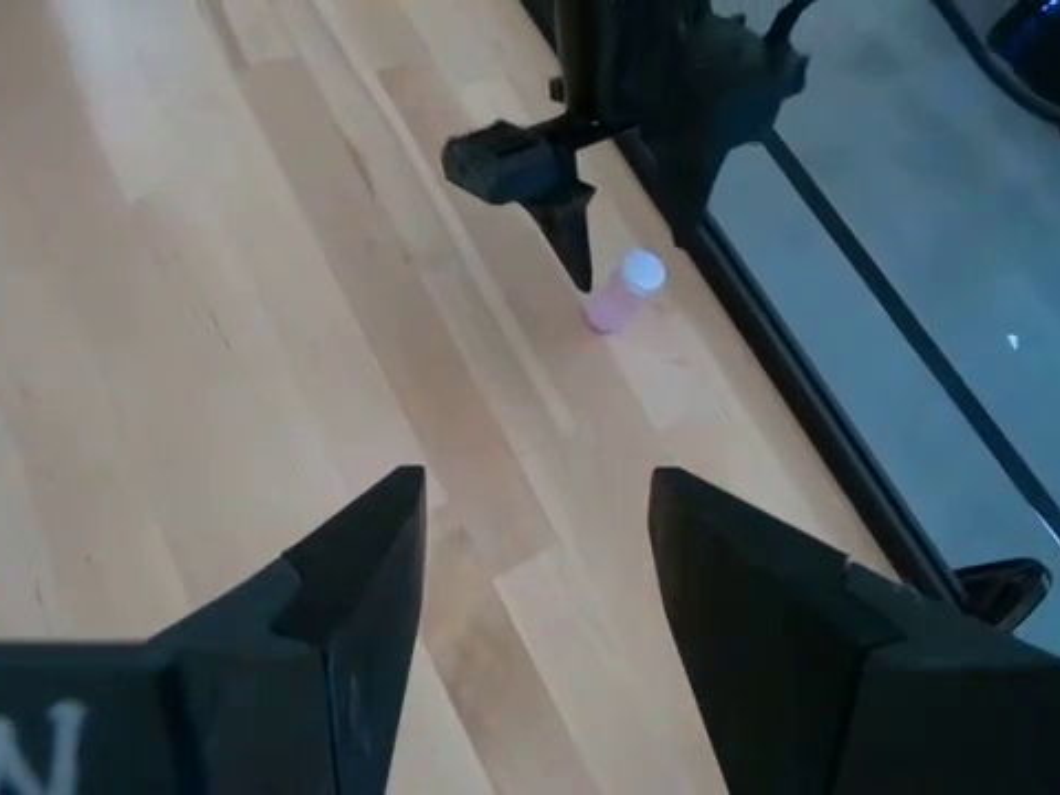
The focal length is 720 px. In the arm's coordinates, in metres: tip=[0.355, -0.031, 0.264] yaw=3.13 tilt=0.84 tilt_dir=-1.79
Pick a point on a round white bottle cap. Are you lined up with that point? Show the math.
Round white bottle cap: at (645, 272)
Where the gripper would land if lowered straight down: (364, 675)
Offset right in the picture ≈ 0.142 m
Offset up in the picture ≈ 0.215 m
Picture right, in the arm's axes = (cos(yaw), sin(yaw)) = (cos(3.13), sin(3.13)) = (-1.000, 0.012)
Picture up, in the arm's axes = (-sin(yaw), cos(yaw)) = (-0.012, -1.000)
Move = offset right × picture right + offset up × picture up = 0.142 × (-1.000, 0.012) + 0.215 × (-0.012, -1.000) = (-0.145, -0.213) m
Goal = tip + move = (0.355, -0.031) + (-0.145, -0.213) = (0.210, -0.244) m
Distance to move = √((-0.145)² + (-0.213)²) = 0.258 m
Lined up (within 0.02 m)? 0.258 ≥ 0.02, so no
